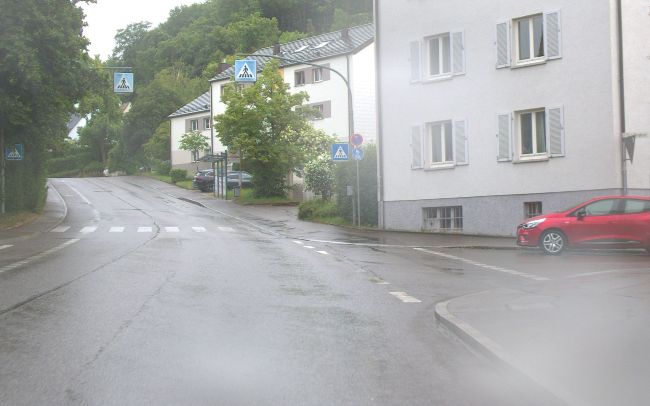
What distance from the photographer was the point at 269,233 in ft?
132

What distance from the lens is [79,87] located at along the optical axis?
4375cm

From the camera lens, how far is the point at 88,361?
10.1 m

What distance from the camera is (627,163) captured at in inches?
1235

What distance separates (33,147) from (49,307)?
31.3m

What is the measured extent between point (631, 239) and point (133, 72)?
78.8ft

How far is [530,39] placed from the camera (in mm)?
34400

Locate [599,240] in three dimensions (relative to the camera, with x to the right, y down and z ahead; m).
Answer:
(6.52, 0.96, 27.38)

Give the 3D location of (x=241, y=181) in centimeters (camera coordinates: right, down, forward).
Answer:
(-559, -120, 7947)

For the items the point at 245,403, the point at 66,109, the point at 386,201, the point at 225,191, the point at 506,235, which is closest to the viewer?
the point at 245,403

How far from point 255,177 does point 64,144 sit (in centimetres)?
2981

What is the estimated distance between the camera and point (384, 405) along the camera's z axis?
8.06 metres

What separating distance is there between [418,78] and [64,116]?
44.5ft

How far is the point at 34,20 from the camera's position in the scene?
130 ft

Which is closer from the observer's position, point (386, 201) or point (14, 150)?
point (386, 201)

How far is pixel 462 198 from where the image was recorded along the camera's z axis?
36.0 meters

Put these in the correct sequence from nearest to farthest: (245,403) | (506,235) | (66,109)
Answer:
1. (245,403)
2. (506,235)
3. (66,109)

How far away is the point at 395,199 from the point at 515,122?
5728 mm

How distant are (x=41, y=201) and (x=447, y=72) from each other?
68.8 feet

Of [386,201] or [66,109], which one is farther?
[66,109]

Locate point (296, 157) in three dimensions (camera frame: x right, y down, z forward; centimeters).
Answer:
(-153, -234, 6612)

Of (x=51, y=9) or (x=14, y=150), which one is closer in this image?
(x=51, y=9)

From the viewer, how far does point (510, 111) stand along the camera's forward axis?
34.4 meters
